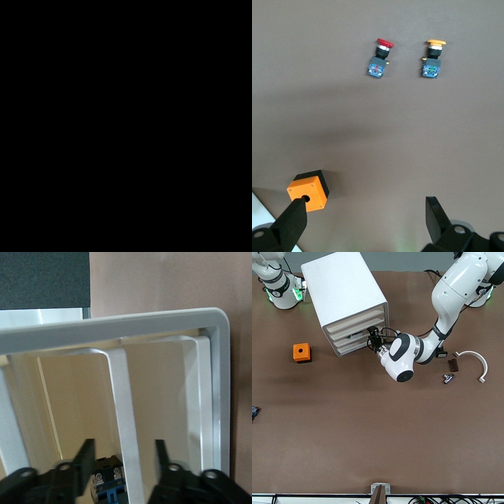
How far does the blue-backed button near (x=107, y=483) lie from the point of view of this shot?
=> 209 mm.
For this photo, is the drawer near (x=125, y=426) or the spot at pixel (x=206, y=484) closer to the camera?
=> The spot at pixel (x=206, y=484).
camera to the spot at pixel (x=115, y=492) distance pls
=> 206 mm.
